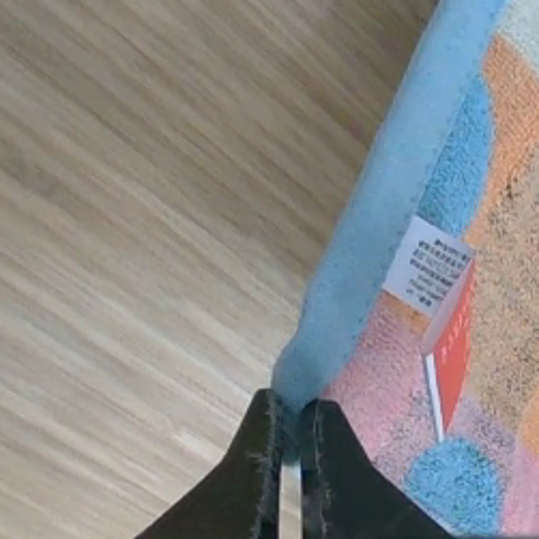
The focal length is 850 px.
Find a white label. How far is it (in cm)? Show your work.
Pixel: (432, 258)
Endpoints: (406, 301), (445, 232)
Size in pixels = sqrt((445 - 406)^2 + (301 - 232)^2) = 79 px
True size ≈ 1.8 cm
Distance from the camera = focal length * true size / size in pixels = 850 * 1.8 / 79 = 19.4 cm
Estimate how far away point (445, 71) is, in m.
0.18
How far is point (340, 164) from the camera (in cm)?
20.3
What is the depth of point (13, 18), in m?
0.18
